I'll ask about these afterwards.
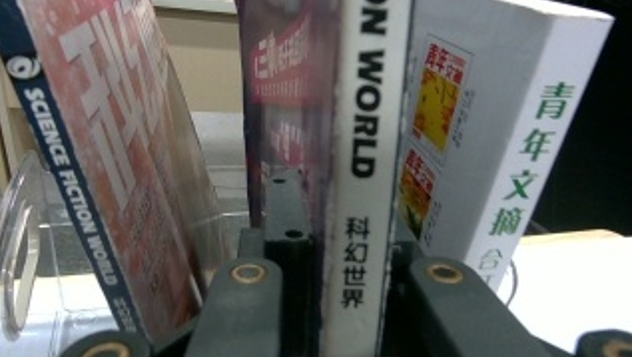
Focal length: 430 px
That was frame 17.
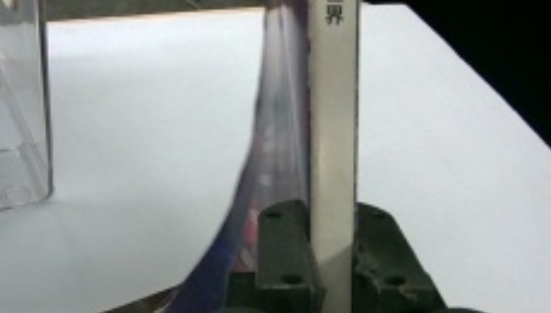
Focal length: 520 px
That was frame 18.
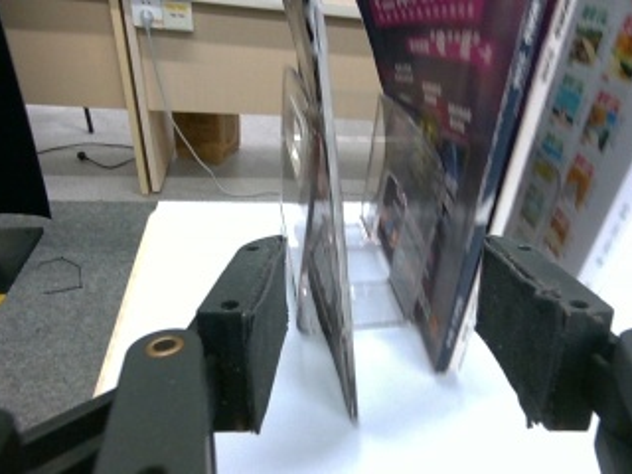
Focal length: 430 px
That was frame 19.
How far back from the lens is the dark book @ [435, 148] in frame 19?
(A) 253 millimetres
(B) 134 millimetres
(A) 253 millimetres
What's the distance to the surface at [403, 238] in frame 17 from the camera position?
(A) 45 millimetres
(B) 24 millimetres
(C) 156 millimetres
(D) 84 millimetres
(D) 84 millimetres
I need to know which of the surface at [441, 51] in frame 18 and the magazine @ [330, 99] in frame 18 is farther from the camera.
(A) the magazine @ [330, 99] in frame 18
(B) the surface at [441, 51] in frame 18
(B) the surface at [441, 51] in frame 18
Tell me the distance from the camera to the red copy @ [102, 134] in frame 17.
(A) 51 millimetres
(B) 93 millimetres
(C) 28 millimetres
(B) 93 millimetres
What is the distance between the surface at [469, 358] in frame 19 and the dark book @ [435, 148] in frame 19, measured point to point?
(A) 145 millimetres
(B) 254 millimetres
(A) 145 millimetres
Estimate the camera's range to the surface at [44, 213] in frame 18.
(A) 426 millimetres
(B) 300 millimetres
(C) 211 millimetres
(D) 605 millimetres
(B) 300 millimetres
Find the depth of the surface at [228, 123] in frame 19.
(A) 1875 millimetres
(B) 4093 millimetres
(A) 1875 millimetres
